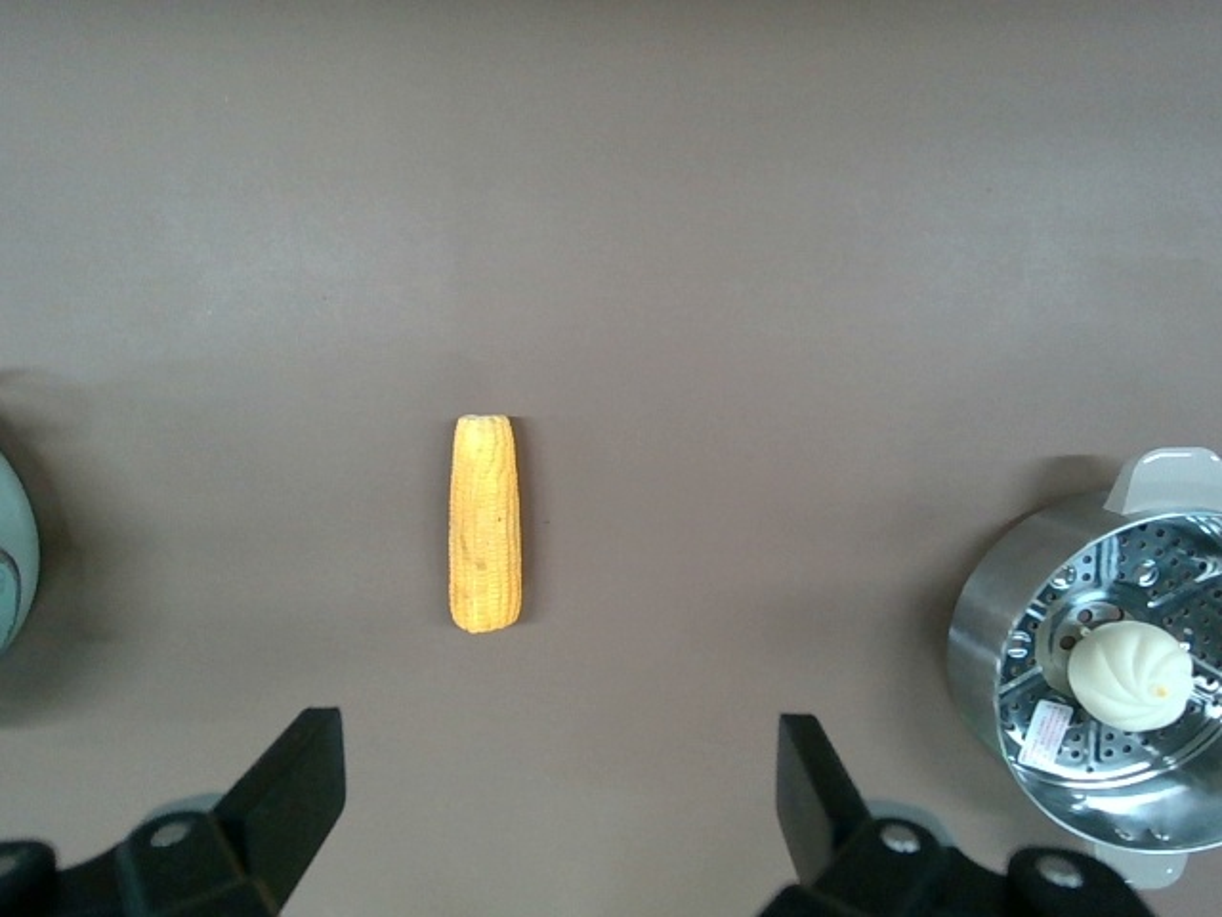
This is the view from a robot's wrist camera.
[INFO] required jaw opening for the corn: 1.9 inches
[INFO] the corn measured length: 5.9 inches
